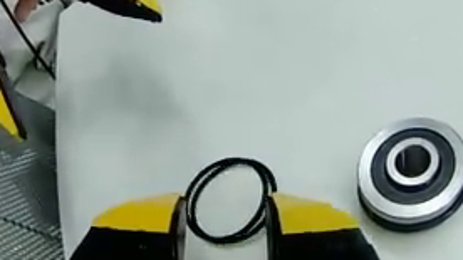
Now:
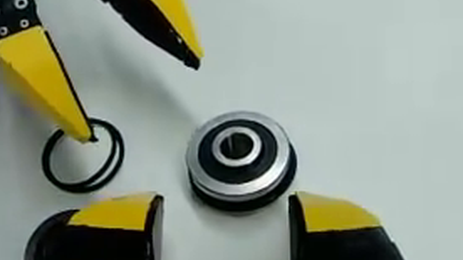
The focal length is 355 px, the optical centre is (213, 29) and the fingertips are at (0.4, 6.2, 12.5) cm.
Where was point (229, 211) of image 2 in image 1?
[407, 233]
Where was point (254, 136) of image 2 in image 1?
[429, 147]
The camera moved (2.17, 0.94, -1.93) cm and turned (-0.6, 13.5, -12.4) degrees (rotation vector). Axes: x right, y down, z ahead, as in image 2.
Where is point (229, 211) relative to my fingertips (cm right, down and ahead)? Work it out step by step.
Match in image 1: (407, 233)
Lens distortion: too large to triangulate
Depth ≈ 13.0 cm
Right of the camera ≈ 0.6 cm
Down from the camera ≈ 7.4 cm
Offset = (right, down, depth) − fingertips = (0.6, 7.4, 13.0) − (0.4, 6.2, 12.5) = (0.2, 1.2, 0.5) cm
Between the fingers? maybe
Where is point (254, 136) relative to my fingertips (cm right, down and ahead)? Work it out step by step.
Match in image 1: (429, 147)
Lens distortion: too large to triangulate
Depth ≈ 13.6 cm
Right of the camera ≈ 1.6 cm
Down from the camera ≈ 4.3 cm
Offset = (right, down, depth) − fingertips = (1.6, 4.3, 13.6) − (0.4, 6.2, 12.5) = (1.2, -1.9, 1.1) cm
Between the fingers? no
